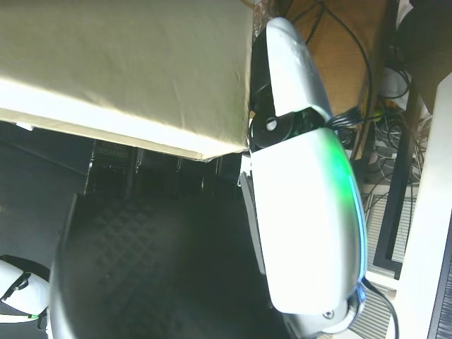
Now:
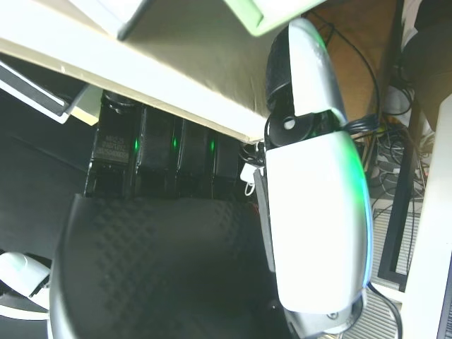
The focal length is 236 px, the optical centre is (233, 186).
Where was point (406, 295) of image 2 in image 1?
[400, 284]
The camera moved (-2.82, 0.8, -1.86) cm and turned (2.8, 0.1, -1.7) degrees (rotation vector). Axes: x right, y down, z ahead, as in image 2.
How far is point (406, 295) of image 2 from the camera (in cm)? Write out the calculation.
In image 1: (400, 284)
Lens distortion: too large to triangulate
Depth ≈ 55.5 cm
